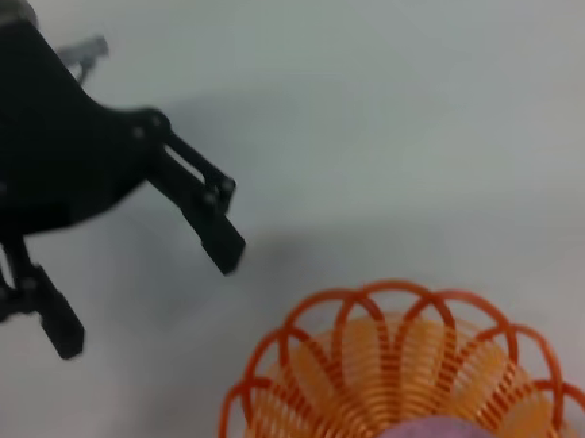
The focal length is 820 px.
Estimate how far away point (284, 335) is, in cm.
31.2
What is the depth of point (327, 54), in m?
0.530
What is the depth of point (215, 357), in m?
0.358
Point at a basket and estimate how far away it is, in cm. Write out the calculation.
Location: (316, 396)
Edges: (243, 376), (561, 376)
Size in pixels = 561 - 243 = 318 px
Actual size: about 11.0 cm
Distance = focal length * actual size / size in pixels = 820 * 11.0 / 318 = 28.4 cm
